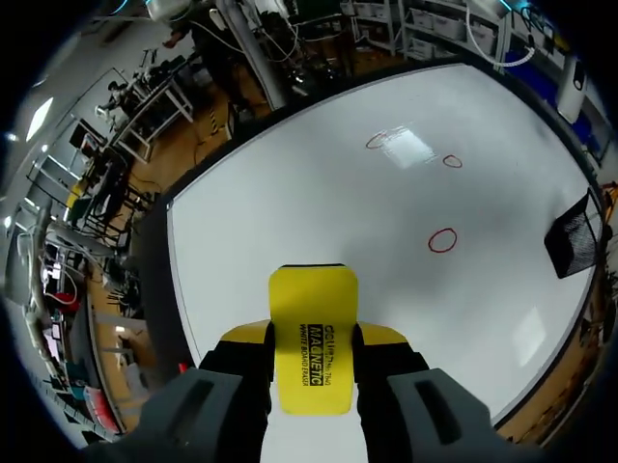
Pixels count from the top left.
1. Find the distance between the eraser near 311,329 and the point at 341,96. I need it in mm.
Approximately 386 mm.
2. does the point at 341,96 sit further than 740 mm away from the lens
No.
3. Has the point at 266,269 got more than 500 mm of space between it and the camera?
No.
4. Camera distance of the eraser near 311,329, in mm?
Approximately 96 mm.
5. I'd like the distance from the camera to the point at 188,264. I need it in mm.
Approximately 274 mm.
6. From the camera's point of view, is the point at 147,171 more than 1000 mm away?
Yes.
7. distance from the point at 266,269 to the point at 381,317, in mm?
Approximately 142 mm.
